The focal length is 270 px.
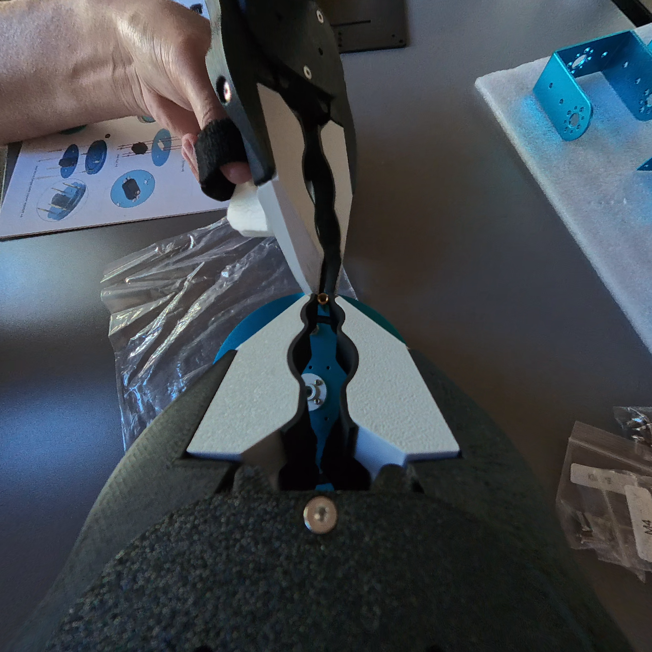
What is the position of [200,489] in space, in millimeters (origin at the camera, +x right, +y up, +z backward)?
(-26, -34, -57)

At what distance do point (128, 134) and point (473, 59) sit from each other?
0.321 meters

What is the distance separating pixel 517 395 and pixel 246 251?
0.206 metres

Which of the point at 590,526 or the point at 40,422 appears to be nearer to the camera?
the point at 590,526

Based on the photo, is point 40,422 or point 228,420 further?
point 40,422

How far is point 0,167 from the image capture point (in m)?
0.259

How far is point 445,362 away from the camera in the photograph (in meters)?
0.173

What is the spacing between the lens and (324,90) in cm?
15.0

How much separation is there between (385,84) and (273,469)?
0.314 meters

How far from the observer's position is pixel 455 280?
0.187 meters

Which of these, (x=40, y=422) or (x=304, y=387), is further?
(x=40, y=422)

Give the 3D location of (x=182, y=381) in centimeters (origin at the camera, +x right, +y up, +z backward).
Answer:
(-9.7, -3.8, -18.5)

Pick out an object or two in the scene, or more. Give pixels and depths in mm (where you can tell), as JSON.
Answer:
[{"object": "printed instruction sheet", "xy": [105, 183], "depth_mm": 241}, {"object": "white foam sheet", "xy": [564, 169], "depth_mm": 199}, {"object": "clear plastic bag", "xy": [169, 300]}, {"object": "silver hub", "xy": [312, 392]}]

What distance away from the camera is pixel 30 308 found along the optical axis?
21.3 cm

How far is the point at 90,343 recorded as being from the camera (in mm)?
200

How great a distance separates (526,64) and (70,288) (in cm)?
41.5

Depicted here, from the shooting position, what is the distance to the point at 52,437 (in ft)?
0.599

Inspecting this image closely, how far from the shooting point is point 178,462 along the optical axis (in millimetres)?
62
